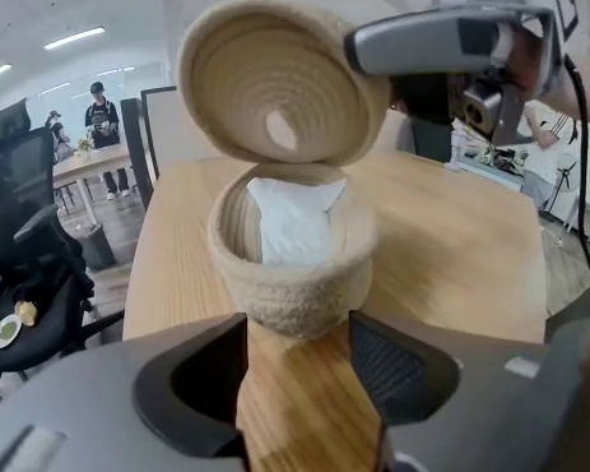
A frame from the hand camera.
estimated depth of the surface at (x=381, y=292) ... 17.0 cm
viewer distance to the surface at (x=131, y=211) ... 188.4 cm
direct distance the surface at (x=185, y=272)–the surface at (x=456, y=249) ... 34.4 cm
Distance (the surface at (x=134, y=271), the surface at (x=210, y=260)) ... 8.8 cm
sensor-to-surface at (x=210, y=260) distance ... 20.2 cm
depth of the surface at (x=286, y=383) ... 10.9 cm
